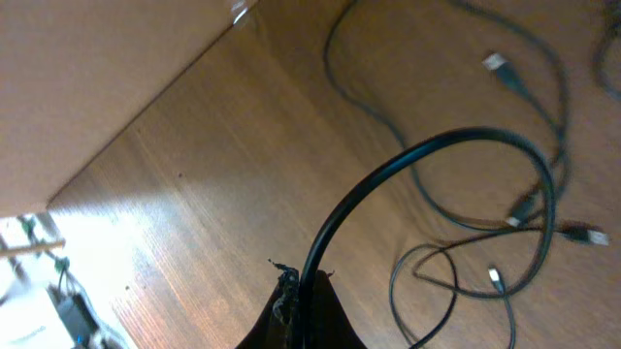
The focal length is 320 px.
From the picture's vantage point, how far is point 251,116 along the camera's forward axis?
386 mm

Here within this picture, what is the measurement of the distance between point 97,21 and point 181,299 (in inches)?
12.71

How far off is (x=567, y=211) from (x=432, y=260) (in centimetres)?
14.4

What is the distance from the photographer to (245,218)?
0.387m

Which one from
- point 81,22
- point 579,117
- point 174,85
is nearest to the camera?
point 81,22

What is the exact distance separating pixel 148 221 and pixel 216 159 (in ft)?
0.414

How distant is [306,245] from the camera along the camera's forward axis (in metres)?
0.373

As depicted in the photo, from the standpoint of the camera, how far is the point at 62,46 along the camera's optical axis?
0.268 meters

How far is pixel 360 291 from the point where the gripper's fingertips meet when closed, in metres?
0.290

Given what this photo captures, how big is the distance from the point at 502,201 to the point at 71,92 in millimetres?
459

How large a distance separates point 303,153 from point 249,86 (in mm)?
107

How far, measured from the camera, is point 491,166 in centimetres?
33.5

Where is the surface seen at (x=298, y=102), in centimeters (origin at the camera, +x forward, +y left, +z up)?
(37.5, 1.5, 8.7)

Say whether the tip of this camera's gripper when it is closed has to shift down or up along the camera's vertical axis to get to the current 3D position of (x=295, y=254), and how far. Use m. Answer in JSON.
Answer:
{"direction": "down", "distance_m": 0.061}

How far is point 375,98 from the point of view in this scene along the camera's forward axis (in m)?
0.358

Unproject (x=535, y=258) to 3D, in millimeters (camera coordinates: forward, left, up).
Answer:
(327, -235, -87)

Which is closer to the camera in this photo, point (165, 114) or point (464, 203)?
point (464, 203)

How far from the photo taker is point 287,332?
61 millimetres

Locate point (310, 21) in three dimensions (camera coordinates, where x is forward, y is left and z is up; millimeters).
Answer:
(371, 0, 182)

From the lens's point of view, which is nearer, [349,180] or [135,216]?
[349,180]

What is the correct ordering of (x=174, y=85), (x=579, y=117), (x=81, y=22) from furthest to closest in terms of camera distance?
1. (x=174, y=85)
2. (x=579, y=117)
3. (x=81, y=22)

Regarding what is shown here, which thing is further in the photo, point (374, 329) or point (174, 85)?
point (174, 85)

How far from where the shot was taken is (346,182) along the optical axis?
1.194 feet

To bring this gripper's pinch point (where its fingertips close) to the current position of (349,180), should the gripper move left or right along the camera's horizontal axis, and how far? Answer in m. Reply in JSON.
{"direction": "right", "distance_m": 0.045}

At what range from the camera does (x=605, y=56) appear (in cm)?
31.5

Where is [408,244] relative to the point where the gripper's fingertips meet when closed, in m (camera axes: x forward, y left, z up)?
(0.256, -0.109, -0.044)

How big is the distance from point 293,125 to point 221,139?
0.093m
